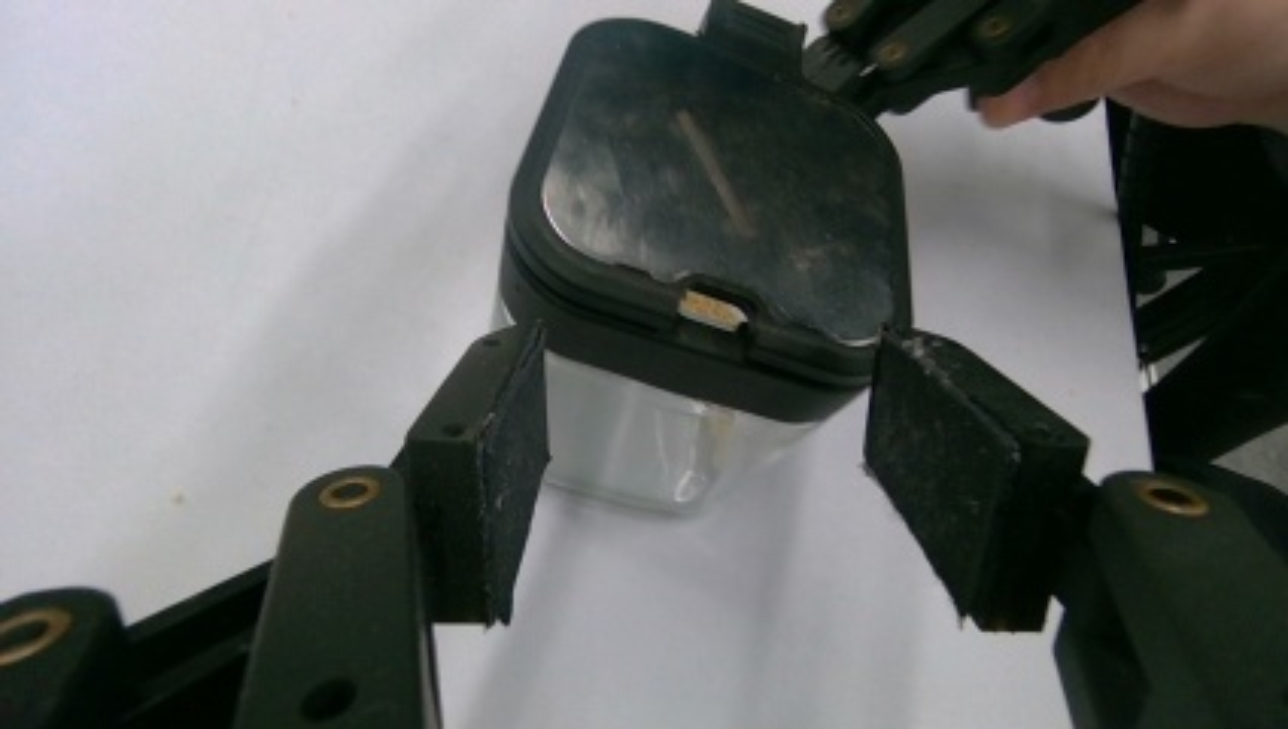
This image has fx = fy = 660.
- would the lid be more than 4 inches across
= no
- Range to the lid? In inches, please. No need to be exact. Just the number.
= 5
